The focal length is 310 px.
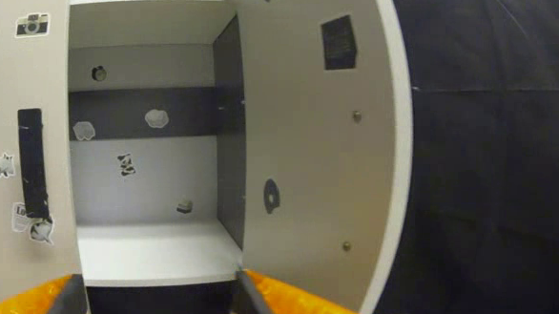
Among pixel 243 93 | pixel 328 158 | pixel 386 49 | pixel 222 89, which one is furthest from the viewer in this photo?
pixel 222 89

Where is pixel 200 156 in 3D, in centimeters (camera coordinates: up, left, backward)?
(0.2, 16.9, -64.4)

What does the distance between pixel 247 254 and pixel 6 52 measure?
428 millimetres

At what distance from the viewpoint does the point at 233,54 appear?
19.13 inches

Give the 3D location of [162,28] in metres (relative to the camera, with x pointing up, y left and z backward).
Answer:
(0.268, 0.195, -0.480)

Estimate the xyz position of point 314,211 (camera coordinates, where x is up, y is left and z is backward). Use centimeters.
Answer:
(-5.0, -3.1, -25.1)

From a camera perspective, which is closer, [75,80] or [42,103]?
[42,103]

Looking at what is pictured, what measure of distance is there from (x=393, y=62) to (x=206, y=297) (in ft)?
2.162

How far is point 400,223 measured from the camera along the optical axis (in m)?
0.168

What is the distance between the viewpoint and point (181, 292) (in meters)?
0.626

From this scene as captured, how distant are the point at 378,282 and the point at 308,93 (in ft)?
0.558

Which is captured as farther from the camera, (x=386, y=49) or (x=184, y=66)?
(x=184, y=66)

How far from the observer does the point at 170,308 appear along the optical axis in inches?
21.81

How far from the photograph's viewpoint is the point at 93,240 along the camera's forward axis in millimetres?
477

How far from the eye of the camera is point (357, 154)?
198mm

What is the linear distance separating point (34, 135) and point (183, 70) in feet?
1.359

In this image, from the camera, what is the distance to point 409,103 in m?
0.160

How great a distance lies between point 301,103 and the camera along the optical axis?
0.263m

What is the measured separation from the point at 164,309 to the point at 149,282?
0.240 metres

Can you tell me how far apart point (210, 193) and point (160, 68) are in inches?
12.98

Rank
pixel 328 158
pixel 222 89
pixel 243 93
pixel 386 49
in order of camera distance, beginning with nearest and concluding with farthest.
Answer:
pixel 386 49, pixel 328 158, pixel 243 93, pixel 222 89

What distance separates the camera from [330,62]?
0.215 metres

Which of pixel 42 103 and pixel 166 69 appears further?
pixel 166 69
